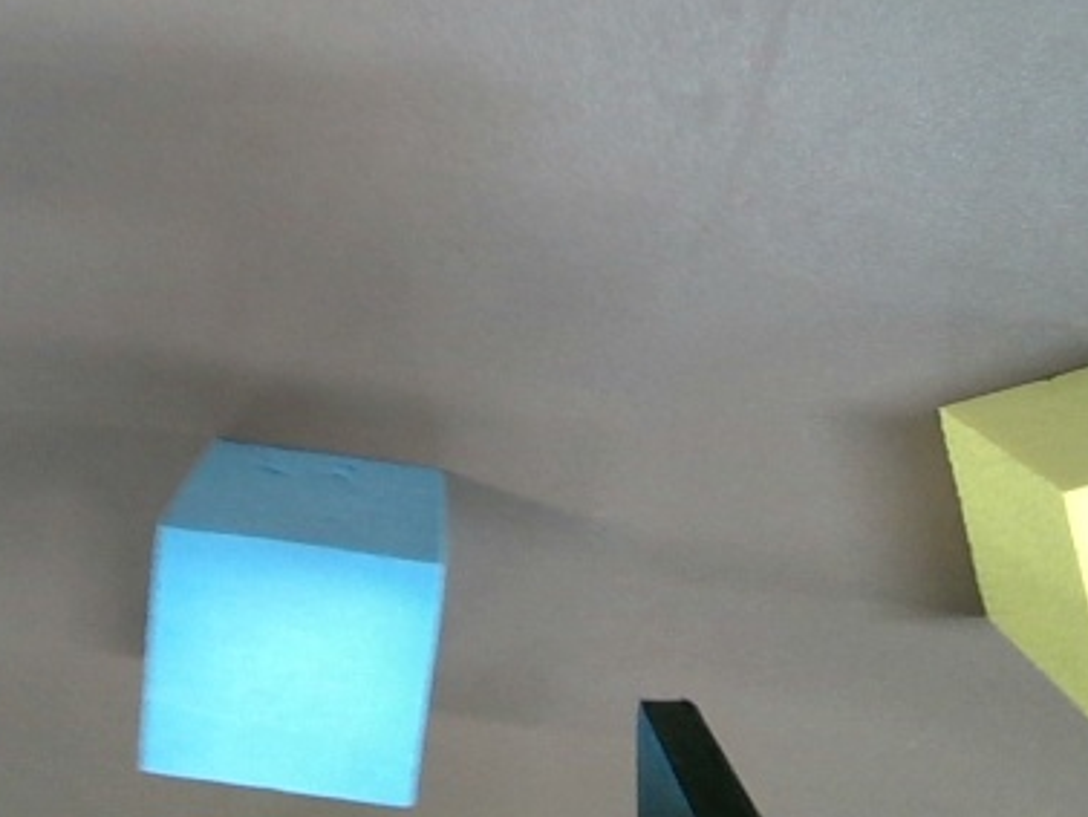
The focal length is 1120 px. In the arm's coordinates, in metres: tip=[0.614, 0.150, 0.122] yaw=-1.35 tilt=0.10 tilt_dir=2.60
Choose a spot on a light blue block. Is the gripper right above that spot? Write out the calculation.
Light blue block: pixel (301, 558)
Going straight down, the gripper lands at: (355, 519)
Gap right in the picture ≈ -0.010 m
Gap up in the picture ≈ -0.004 m
Picture right, in the arm's axes = (cos(yaw), sin(yaw)) = (cos(-1.35), sin(-1.35)) = (0.219, -0.976)
Picture up, in the arm's axes = (-sin(yaw), cos(yaw)) = (0.976, 0.219)
Move = gap right × picture right + gap up × picture up = -0.010 × (0.219, -0.976) + (-0.004) × (0.976, 0.219) = (-0.006, 0.009) m
Target = tip + move = (0.614, 0.150) + (-0.006, 0.009) = (0.608, 0.159) m
Length of the move = √((-0.006)² + 0.009²) = 0.011 m
Lined up (within 0.02 m)? 0.011 < 0.02, so yes
